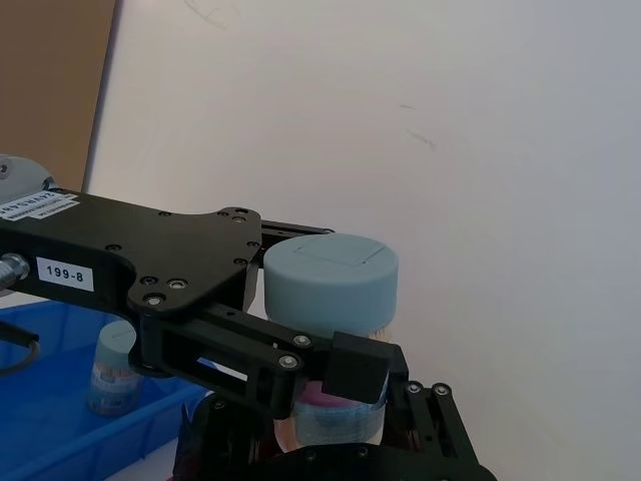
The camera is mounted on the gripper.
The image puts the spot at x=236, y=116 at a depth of 0.52 m.
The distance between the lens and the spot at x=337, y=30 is 0.43 m.
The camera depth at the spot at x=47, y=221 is 0.11 m.
